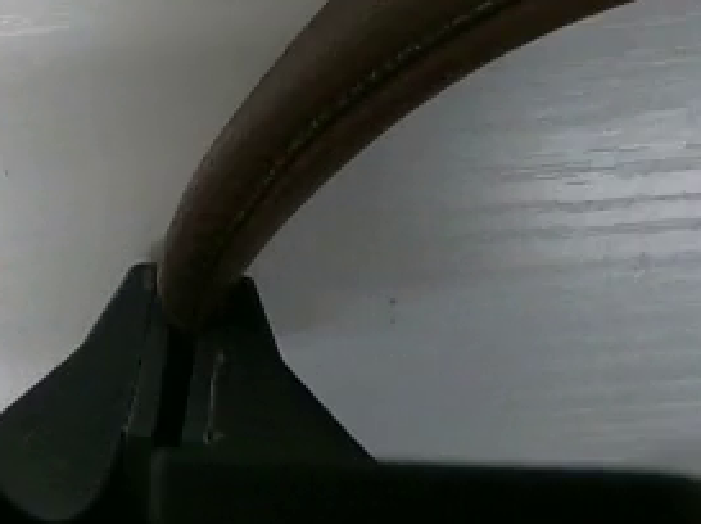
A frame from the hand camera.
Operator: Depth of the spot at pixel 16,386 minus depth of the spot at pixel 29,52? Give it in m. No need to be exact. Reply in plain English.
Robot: Seen from the camera, the spot at pixel 16,386 lies further off than the spot at pixel 29,52 by about 0.02m.
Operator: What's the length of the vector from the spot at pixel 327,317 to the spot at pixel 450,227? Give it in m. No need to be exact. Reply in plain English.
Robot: The estimated distance from the spot at pixel 450,227 to the spot at pixel 327,317 is 0.02m.
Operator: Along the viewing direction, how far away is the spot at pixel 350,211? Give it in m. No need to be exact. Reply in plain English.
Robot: The range from the camera to the spot at pixel 350,211 is 0.15m.
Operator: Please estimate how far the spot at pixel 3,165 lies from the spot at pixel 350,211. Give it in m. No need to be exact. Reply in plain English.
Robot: The Euclidean distance from the spot at pixel 3,165 to the spot at pixel 350,211 measures 0.05m.
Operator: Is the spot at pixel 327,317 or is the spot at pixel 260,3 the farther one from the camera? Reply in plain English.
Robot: Of the two, the spot at pixel 327,317 and the spot at pixel 260,3, the farther is the spot at pixel 327,317.
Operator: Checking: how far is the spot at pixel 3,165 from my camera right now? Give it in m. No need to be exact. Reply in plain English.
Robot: The camera sees the spot at pixel 3,165 at a depth of 0.14m.
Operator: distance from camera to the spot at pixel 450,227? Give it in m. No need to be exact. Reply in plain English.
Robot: Looking through the camera, the spot at pixel 450,227 is about 0.15m away.
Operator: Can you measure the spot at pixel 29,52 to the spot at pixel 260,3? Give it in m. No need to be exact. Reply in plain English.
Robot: A straight line from the spot at pixel 29,52 to the spot at pixel 260,3 would be 0.03m long.
